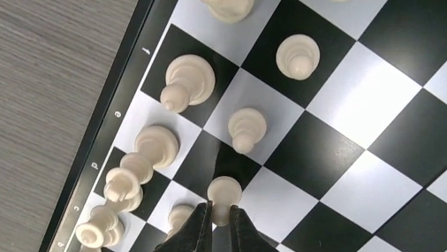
lateral correction for the board located at 111,130 = left
the board located at 111,130 ahead of fingertips along the tool axis (mm) = 35
gripper tip distance to the white pawn located at 224,191 (mm) = 10
